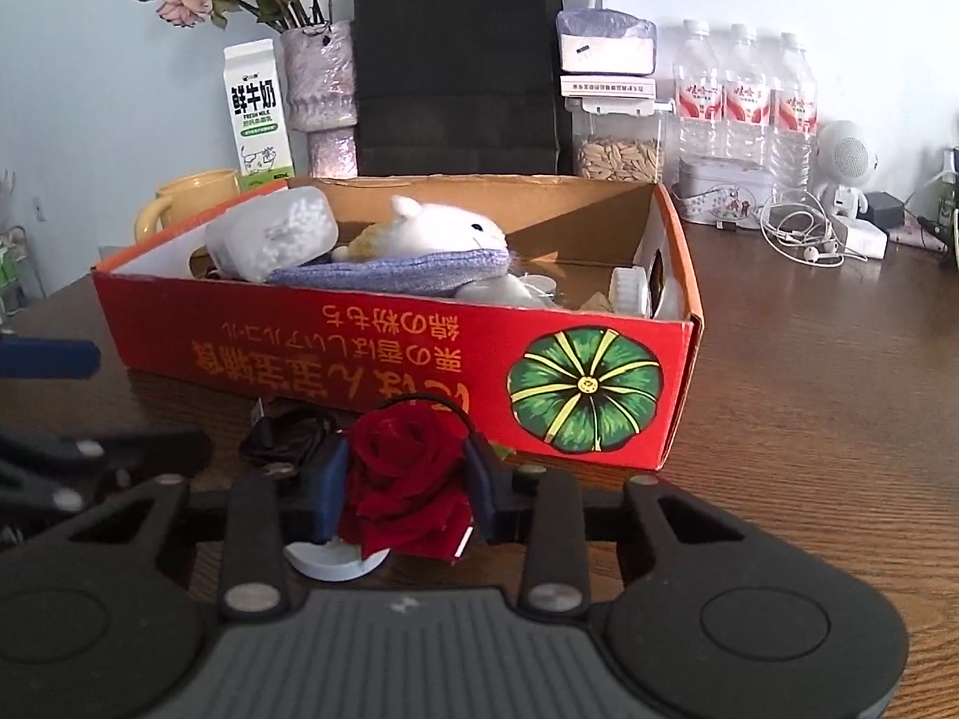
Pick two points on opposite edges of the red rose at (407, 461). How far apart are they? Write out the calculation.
True size ≈ 4.3 cm
Endpoints: (403, 553), (411, 403)
Apparent size = √((411 − 403)² + (553 − 403)²) = 150 px
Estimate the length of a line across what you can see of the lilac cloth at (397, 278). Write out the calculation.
True size ≈ 8.9 cm
Endpoints: (293, 287), (507, 269)
Apparent size = √((507 − 293)² + (287 − 269)²) = 215 px
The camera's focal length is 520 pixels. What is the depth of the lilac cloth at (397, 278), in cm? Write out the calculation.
Distance = focal length × true size ÷ apparent size = 520 × 8.9 ÷ 215 = 21.5 cm
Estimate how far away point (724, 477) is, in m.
0.180
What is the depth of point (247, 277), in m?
0.277
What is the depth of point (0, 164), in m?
1.401
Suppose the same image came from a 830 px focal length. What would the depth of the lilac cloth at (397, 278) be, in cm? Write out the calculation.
Distance = focal length × true size ÷ apparent size = 830 × 8.9 ÷ 215 = 34.4 cm
